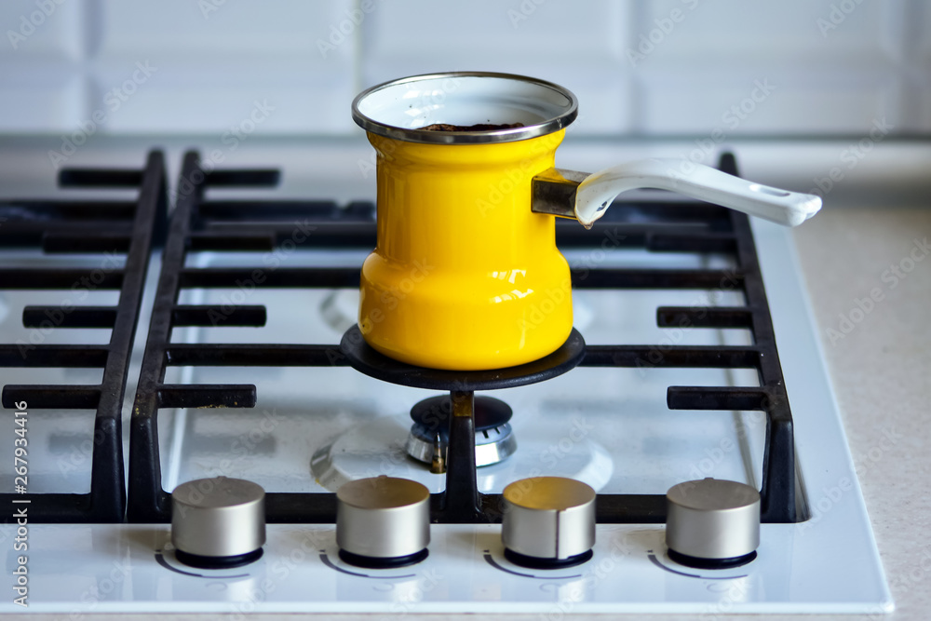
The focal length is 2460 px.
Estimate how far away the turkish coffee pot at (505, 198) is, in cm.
106.5
